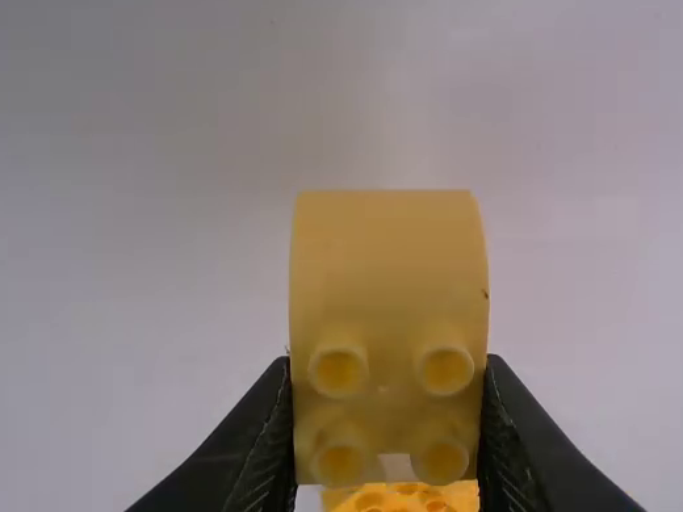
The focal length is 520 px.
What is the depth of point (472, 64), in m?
0.136
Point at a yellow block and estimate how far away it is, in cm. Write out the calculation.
Location: (389, 305)
Edge pixels: (291, 339), (486, 337)
Span in pixels = √((486 − 291)² + (339 − 337)²) = 195 px
Real span ≈ 3.2 cm
Depth = focal length × real span / span in pixels = 520 × 3.2 / 195 = 8.5 cm
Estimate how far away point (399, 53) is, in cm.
13.0
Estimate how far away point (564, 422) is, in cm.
21.5
